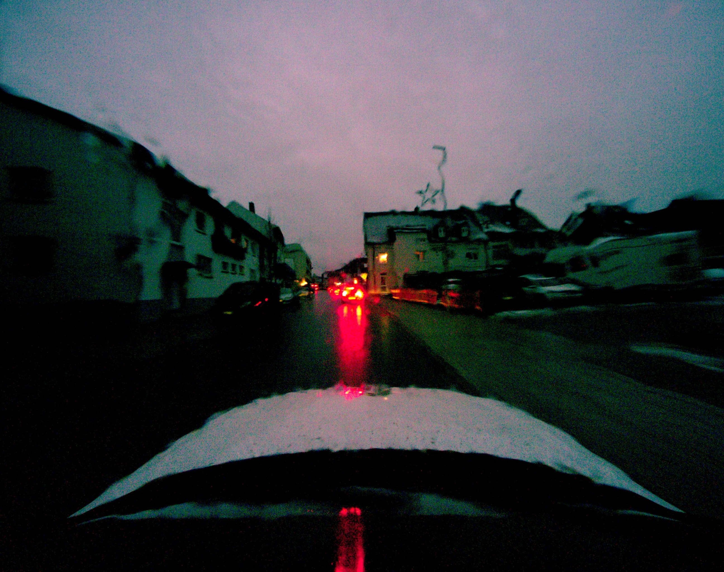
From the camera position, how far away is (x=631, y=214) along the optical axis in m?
5.89

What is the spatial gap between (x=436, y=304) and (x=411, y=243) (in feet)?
64.7

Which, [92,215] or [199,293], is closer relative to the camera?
[92,215]

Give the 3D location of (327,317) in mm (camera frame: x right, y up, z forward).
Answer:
(-1879, -1540, 12946)

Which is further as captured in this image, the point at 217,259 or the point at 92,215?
the point at 217,259

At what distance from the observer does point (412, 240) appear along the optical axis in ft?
115

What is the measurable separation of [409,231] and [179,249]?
2581 cm

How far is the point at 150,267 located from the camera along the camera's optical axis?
41.5ft

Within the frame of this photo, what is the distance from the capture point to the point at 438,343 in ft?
21.8

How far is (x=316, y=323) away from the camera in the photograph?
10.6 m

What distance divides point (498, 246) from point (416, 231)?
39.5 feet

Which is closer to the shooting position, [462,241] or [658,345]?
[658,345]

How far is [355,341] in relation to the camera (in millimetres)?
7280

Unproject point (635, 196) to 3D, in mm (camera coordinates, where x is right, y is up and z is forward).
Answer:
(5754, 1858, 5810)

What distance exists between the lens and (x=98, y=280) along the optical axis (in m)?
11.2

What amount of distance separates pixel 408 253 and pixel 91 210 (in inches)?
1139

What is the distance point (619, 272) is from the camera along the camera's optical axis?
12464 millimetres

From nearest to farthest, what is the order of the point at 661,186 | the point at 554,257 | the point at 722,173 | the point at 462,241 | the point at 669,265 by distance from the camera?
the point at 722,173 → the point at 661,186 → the point at 669,265 → the point at 554,257 → the point at 462,241

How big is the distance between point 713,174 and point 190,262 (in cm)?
2004

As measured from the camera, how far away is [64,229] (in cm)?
1107

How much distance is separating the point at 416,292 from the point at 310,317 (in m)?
9.55

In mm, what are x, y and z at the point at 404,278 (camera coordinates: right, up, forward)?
(3861, 622, 28316)

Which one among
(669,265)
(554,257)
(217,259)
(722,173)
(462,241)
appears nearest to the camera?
(722,173)
